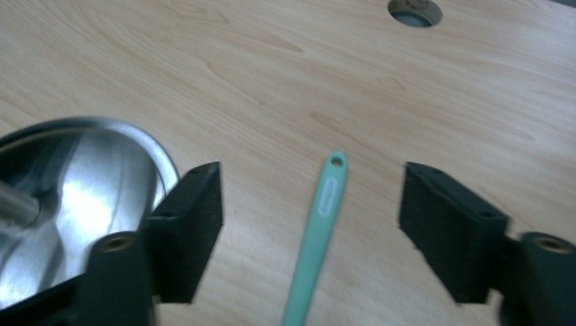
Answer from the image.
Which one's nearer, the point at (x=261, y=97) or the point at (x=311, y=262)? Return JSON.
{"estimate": "point at (x=311, y=262)"}
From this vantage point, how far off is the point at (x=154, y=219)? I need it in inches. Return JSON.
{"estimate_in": 2.5}
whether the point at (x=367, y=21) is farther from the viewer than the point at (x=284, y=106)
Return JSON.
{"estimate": true}
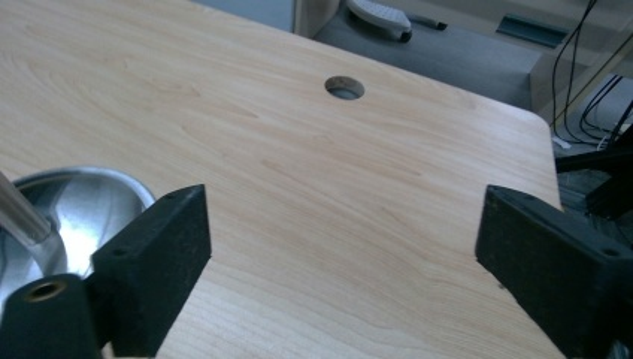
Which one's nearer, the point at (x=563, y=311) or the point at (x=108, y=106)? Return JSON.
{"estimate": "point at (x=563, y=311)"}
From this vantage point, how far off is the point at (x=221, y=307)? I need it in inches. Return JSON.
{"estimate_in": 8.5}
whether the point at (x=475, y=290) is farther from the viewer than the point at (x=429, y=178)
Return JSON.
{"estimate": false}
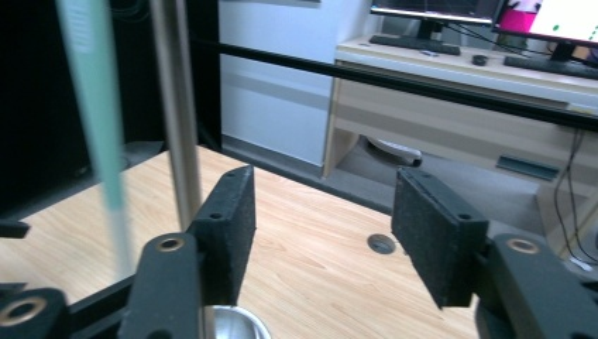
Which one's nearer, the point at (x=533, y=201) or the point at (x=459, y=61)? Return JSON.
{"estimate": "point at (x=459, y=61)"}
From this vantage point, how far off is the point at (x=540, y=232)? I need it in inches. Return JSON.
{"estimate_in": 60.7}
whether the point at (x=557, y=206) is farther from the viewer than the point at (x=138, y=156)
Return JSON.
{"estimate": false}
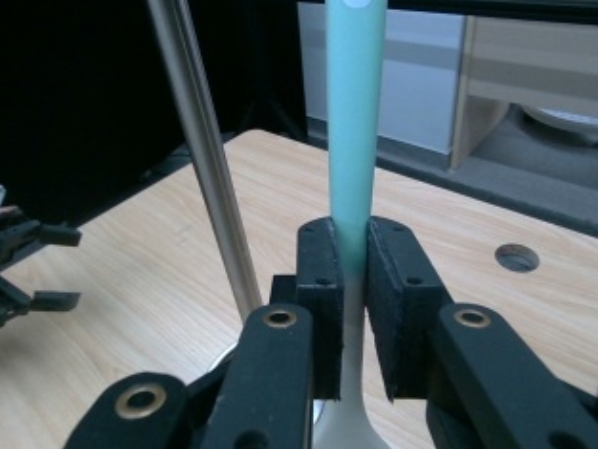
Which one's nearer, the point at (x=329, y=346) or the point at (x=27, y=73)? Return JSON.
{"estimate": "point at (x=329, y=346)"}
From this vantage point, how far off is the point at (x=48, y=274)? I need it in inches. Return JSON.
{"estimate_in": 22.4}
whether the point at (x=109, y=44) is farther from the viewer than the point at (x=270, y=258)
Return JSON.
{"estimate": true}
